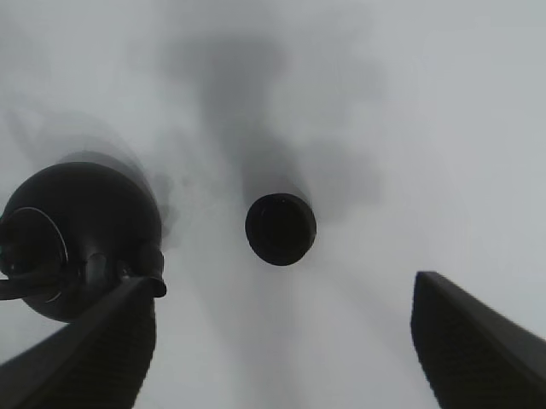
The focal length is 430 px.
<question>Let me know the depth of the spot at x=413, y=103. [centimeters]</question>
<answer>29.4 centimeters</answer>
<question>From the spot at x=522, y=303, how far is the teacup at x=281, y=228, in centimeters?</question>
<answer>16.6 centimeters</answer>
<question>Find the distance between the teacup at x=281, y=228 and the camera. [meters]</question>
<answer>0.323 meters</answer>
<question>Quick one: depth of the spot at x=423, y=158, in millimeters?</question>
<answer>294 millimeters</answer>
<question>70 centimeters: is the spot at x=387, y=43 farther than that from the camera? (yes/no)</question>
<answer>no</answer>
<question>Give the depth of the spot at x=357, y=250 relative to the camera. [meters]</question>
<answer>0.318 meters</answer>
